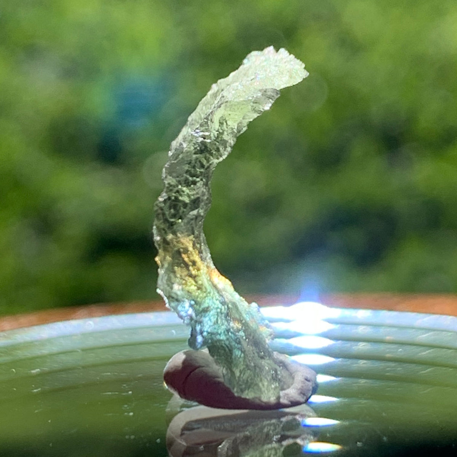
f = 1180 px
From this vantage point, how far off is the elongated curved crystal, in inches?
3.1 in.

